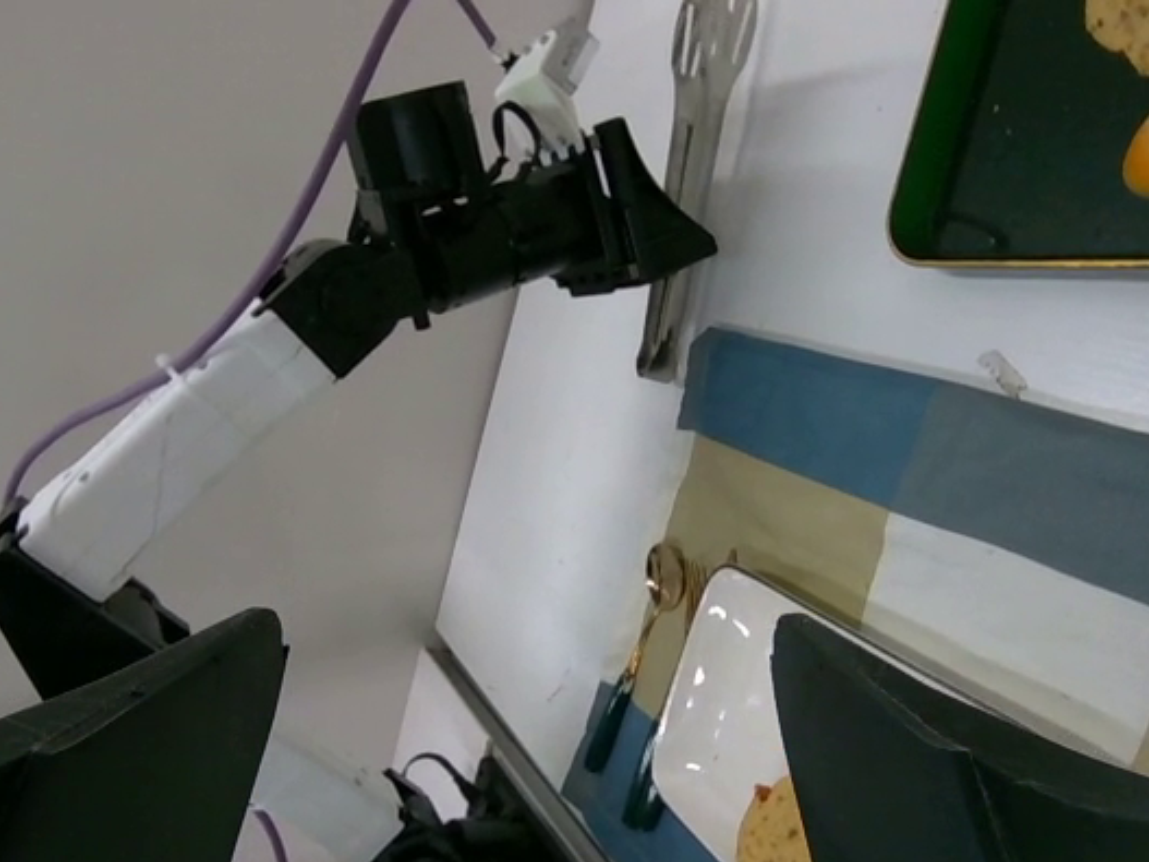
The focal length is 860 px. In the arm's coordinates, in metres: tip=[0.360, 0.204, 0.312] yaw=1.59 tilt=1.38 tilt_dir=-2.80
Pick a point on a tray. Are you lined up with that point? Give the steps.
Tray: pixel (1030, 114)
Spot straight below the gripper: right of the image
Error right in the image ≈ -0.029 m
Error up in the image ≈ 0.277 m
Image right, in the arm's axes = (cos(yaw), sin(yaw)) = (cos(1.59), sin(1.59)) = (-0.019, 1.000)
Image up, in the arm's axes = (-sin(yaw), cos(yaw)) = (-1.000, -0.019)
Move = error right × image right + error up × image up = -0.029 × (-0.019, 1.000) + 0.277 × (-1.000, -0.019) = (-0.276, -0.034) m
Goal = tip + move = (0.360, 0.204) + (-0.276, -0.034) = (0.084, 0.170) m
Distance to move = √((-0.276)² + (-0.034)²) = 0.278 m
Lined up (within 0.02 m)? 0.278 ≥ 0.02, so no
